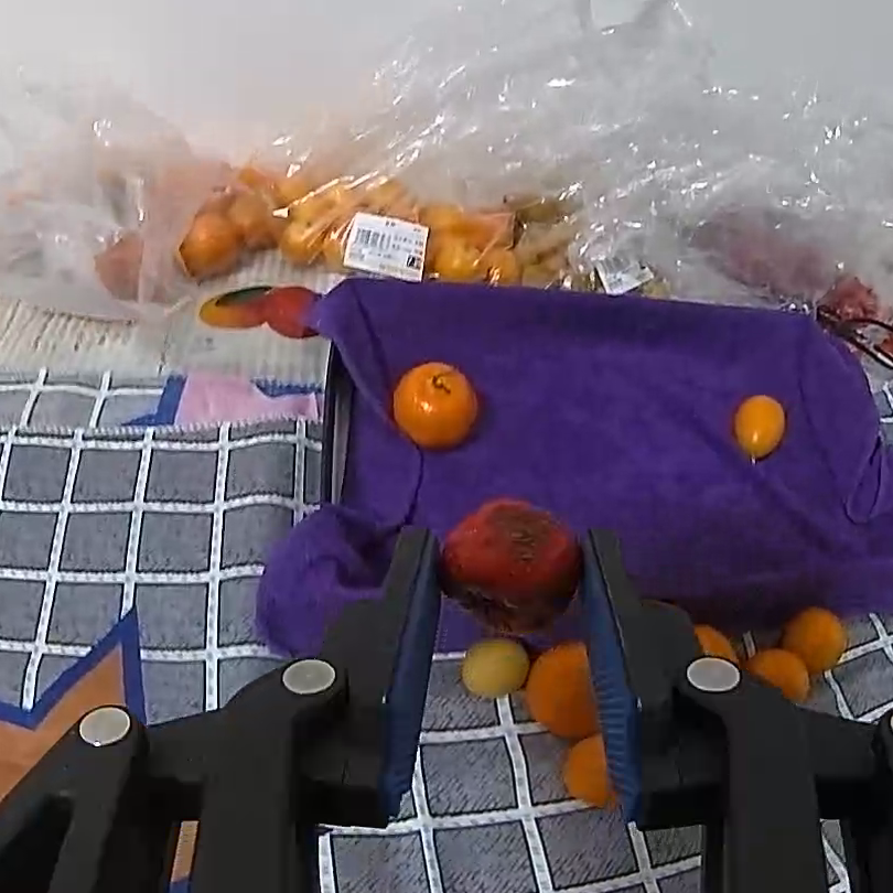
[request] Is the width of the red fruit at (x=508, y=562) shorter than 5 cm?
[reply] Yes
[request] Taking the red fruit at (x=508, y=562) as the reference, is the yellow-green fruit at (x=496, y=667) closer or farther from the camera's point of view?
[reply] Farther
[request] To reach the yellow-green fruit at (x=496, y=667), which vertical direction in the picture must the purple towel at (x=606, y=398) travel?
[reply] Down
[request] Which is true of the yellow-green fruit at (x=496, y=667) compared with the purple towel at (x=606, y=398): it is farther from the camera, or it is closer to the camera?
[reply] Closer
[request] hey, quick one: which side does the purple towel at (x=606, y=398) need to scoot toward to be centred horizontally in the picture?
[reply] Left
